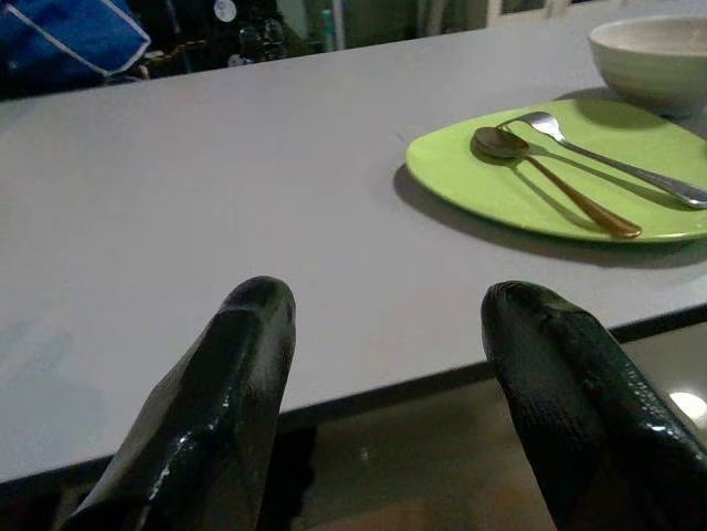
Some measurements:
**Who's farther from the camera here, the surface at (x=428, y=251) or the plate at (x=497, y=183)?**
plate at (x=497, y=183)

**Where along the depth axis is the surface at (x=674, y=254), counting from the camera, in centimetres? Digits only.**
22.6

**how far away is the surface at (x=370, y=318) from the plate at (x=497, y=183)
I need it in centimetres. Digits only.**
14.1

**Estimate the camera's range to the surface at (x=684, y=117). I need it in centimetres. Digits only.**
37.4

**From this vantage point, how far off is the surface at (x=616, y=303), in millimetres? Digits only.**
205

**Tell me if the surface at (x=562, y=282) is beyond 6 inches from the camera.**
yep

